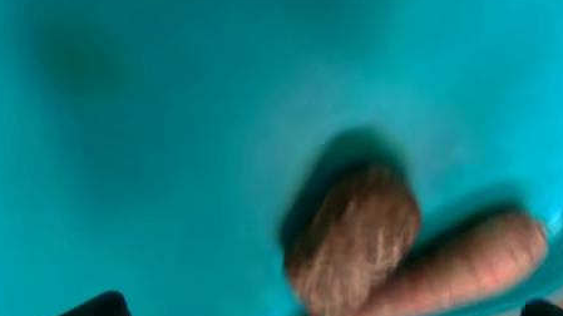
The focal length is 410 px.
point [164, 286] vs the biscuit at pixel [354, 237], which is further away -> Point [164, 286]
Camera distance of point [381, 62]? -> 12.3 centimeters
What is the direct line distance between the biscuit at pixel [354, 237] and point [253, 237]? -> 4.9 centimeters
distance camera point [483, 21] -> 11.6 centimeters
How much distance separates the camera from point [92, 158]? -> 14.3 centimeters
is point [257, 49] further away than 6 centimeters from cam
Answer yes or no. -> Yes
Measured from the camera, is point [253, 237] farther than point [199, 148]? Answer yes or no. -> Yes
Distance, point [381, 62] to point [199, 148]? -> 6.6 centimeters
